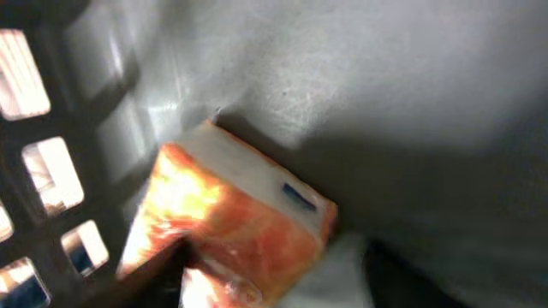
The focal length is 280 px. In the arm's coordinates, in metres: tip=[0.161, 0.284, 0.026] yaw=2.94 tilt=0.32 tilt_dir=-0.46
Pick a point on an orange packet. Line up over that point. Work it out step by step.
Orange packet: pixel (231, 223)
Spot straight below the gripper: (272, 252)
Offset right in the image ≈ -0.008 m
Offset up in the image ≈ 0.020 m
Image right, in the arm's axes = (cos(yaw), sin(yaw)) = (cos(2.94), sin(2.94)) = (-0.980, 0.200)
Image up, in the arm's axes = (-sin(yaw), cos(yaw)) = (-0.200, -0.980)
Move = offset right × image right + offset up × image up = -0.008 × (-0.980, 0.200) + 0.020 × (-0.200, -0.980) = (0.004, -0.021) m
New position = tip + move = (0.161, 0.284) + (0.004, -0.021) = (0.165, 0.263) m
Length of the move = √(0.004² + (-0.021)²) = 0.021 m
Already lined up (within 0.02 m)? 0.021 ≥ 0.02, so no
